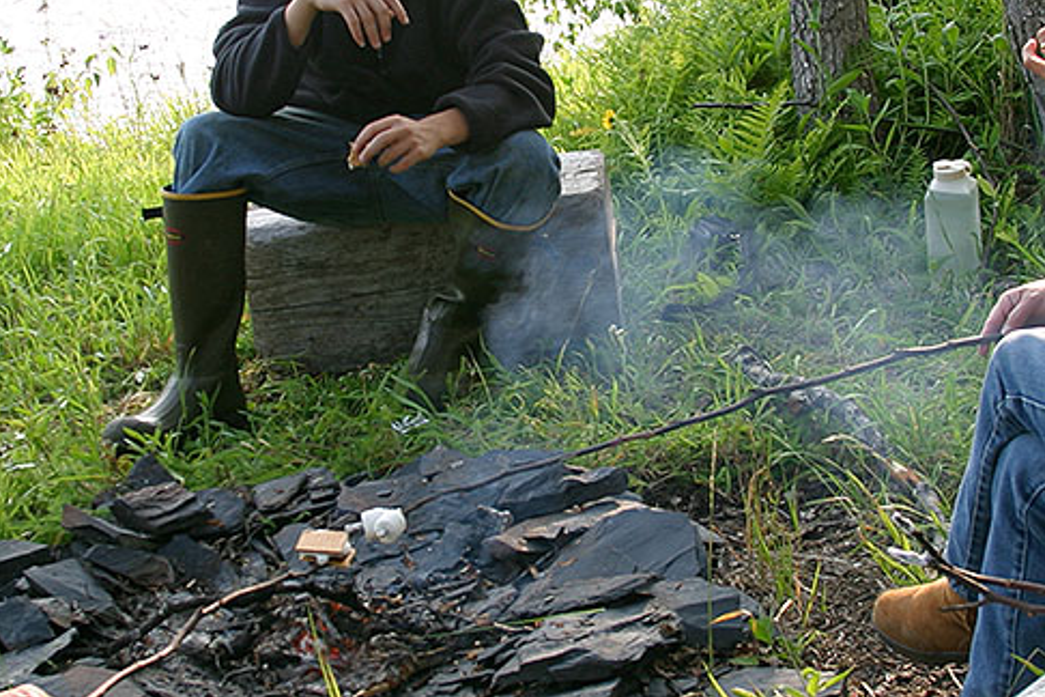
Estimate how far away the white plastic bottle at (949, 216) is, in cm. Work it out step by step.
Endpoints: (950, 159), (955, 274)
True size ≈ 33.5 cm
Apparent size = √((955 − 950)² + (274 − 159)²) = 115 px
Focal length ≈ 1810 px
Depth = focal length × true size / apparent size = 1810 × 33.5 / 115 = 527.3 cm
